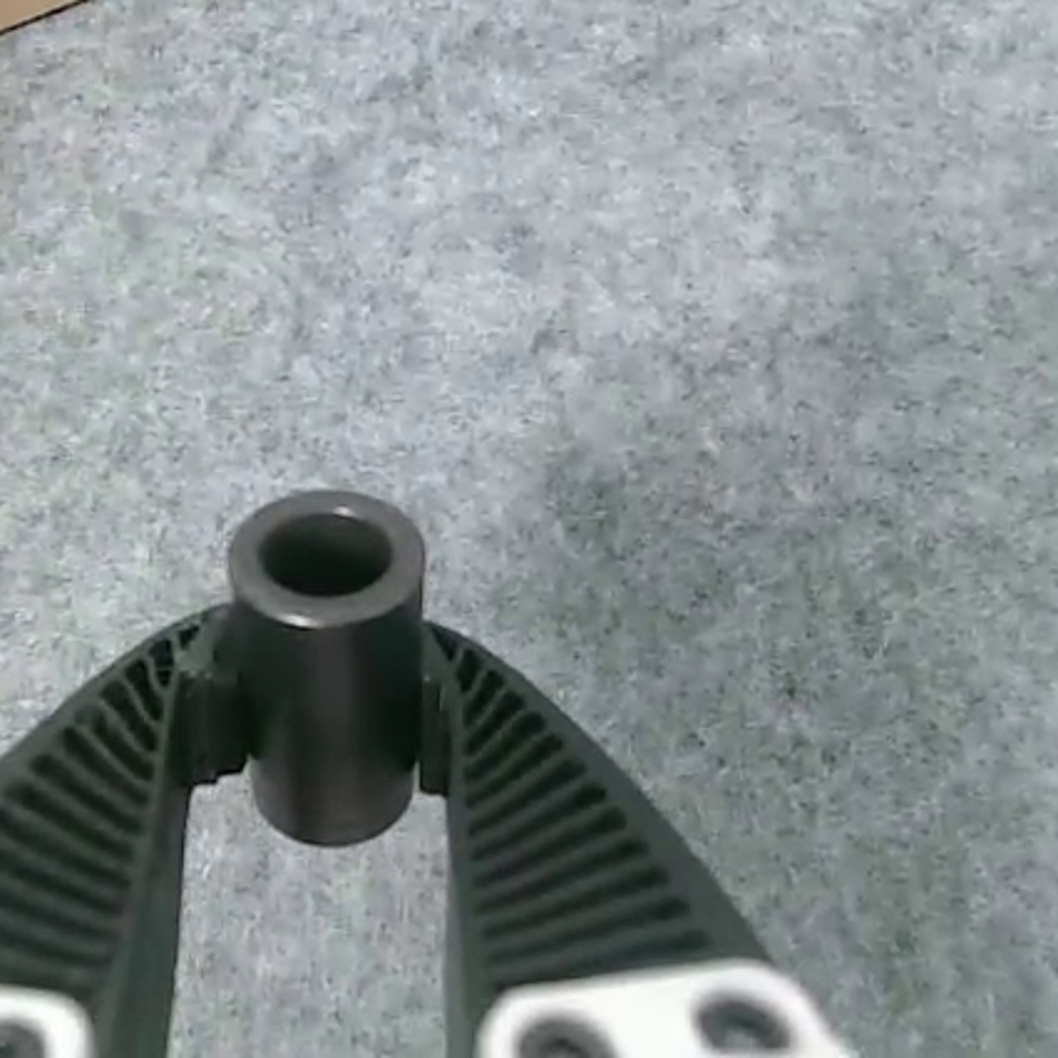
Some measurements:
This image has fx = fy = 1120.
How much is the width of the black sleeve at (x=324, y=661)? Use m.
0.025 meters.
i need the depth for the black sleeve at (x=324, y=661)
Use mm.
111 millimeters.
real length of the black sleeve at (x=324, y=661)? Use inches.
1.6 inches.
